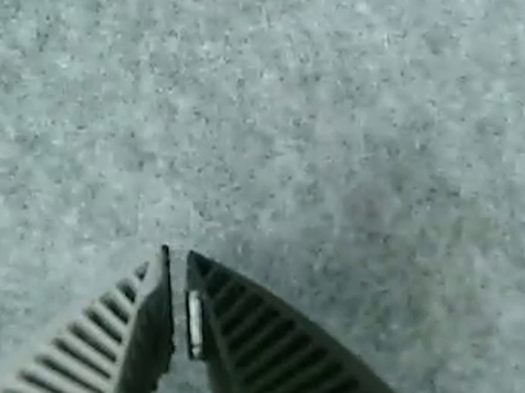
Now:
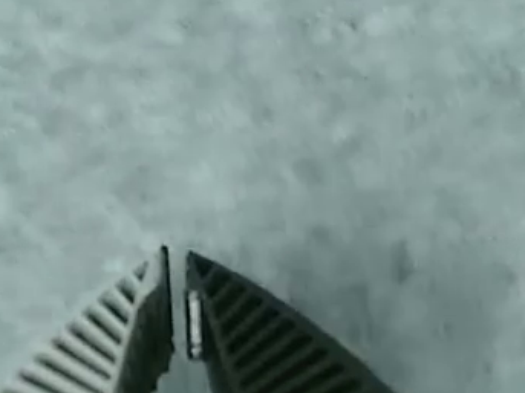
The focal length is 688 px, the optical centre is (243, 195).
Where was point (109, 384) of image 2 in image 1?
on the gripper
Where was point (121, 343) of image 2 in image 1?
on the gripper
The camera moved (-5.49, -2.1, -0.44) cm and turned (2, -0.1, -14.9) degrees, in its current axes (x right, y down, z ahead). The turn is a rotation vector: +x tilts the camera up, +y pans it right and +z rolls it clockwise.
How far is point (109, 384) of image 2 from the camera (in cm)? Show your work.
Same point in image 1: it moves with the camera, so can't triangulate
Depth ≈ 9.4 cm
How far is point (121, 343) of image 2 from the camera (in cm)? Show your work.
Same point in image 1: it moves with the camera, so can't triangulate
Depth ≈ 10.3 cm
